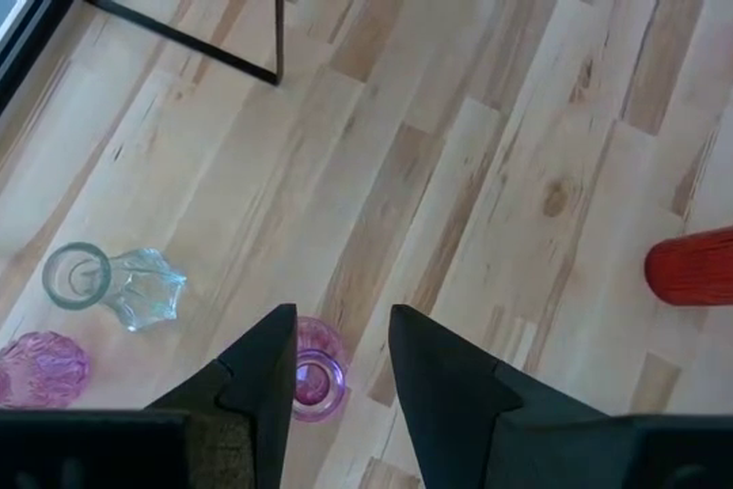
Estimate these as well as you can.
**Question:** Is the gap between the fingertips and the red vase at (694, 262) smaller than 20 cm? (Y/N)
**Answer:** N.

**Question:** Is the gap between the fingertips and the ribbed pink vase at (33, 378) smaller than 35 cm? (Y/N)
**Answer:** Y.

